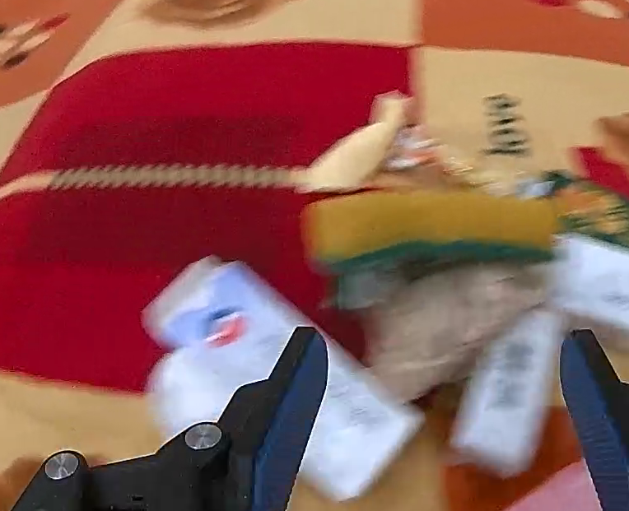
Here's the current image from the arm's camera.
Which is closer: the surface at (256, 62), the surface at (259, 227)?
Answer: the surface at (259, 227)
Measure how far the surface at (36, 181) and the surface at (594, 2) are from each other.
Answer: about 47.9 centimetres
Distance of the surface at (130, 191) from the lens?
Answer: about 28.7 centimetres
